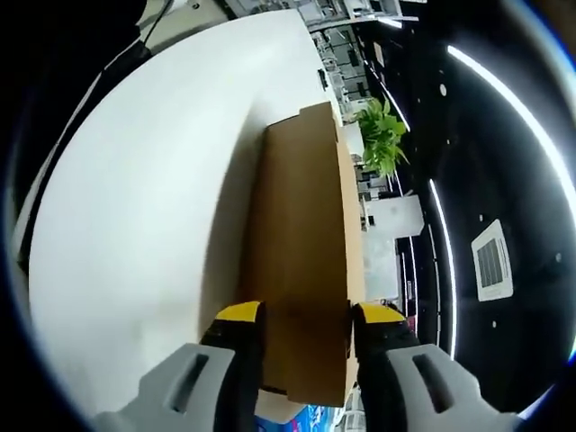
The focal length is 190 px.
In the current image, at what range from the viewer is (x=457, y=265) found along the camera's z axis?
9.507ft

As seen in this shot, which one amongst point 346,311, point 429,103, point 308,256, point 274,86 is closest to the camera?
point 346,311

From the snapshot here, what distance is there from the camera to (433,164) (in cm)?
357.0

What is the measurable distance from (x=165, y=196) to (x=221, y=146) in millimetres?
78

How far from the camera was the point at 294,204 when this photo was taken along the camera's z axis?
159 millimetres

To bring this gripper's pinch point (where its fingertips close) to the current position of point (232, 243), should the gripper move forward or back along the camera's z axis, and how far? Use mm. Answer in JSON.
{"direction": "forward", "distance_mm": 29}

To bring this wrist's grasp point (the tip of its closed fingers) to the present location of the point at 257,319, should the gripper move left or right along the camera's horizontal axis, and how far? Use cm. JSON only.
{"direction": "left", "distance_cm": 3.3}

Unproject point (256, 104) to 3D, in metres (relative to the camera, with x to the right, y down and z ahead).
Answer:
(-0.059, -0.156, 0.217)

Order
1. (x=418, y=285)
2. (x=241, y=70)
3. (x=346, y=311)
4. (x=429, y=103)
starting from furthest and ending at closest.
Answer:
(x=418, y=285) > (x=429, y=103) > (x=241, y=70) > (x=346, y=311)

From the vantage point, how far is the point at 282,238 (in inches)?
5.87

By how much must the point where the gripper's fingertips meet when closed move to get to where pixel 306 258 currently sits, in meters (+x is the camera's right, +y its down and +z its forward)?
(-0.007, -0.028, 0.004)

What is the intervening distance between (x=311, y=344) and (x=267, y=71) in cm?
38.0

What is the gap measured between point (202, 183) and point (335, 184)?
4.15 inches

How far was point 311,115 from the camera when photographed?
0.669ft

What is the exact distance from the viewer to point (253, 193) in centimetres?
19.4

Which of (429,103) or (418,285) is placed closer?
(429,103)

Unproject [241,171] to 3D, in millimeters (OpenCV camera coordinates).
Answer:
(-59, -49, 180)

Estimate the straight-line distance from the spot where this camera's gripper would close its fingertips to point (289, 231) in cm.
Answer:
5.5

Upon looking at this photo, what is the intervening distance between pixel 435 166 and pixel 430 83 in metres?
1.988

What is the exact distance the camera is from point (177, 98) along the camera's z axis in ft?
0.340

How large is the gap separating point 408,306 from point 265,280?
20.980ft

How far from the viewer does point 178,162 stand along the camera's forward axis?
0.363 feet

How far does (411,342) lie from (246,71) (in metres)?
0.317

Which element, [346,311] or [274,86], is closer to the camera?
[346,311]

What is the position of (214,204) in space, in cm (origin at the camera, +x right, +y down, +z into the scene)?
(-7.0, -1.3, 14.2)

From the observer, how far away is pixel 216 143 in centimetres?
14.8

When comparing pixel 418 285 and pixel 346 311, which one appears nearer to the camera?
pixel 346 311
